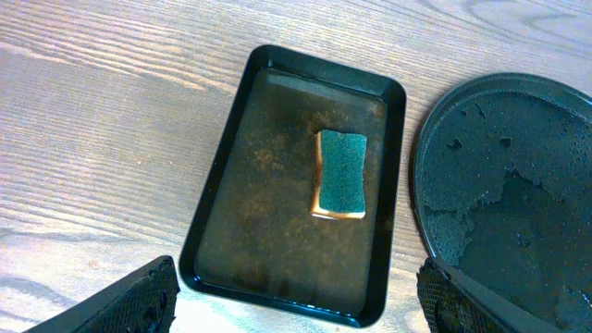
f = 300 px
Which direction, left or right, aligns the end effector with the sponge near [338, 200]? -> Right, judging by the image.
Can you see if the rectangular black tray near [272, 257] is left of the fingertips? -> yes
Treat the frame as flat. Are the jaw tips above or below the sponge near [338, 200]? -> The jaw tips appear below the sponge near [338, 200] in the frame.
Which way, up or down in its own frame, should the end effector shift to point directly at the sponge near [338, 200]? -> In gripper coordinates, the vertical direction toward the sponge near [338, 200] is down.
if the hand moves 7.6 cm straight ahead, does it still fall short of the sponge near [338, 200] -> yes
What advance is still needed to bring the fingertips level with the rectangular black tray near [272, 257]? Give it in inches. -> The rectangular black tray near [272, 257]: 6 in.
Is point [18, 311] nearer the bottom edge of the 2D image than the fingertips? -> Yes.
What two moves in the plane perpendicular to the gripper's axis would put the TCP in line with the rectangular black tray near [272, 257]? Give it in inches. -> Move the gripper 1 in to the left and 6 in down.
